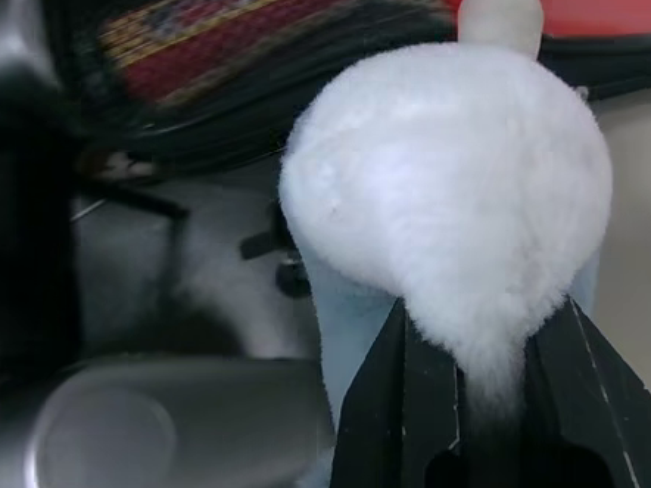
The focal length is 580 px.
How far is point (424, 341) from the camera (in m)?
0.07
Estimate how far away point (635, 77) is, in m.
0.18
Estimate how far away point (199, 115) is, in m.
0.19
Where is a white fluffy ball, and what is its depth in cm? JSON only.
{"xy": [448, 186], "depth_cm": 7.5}
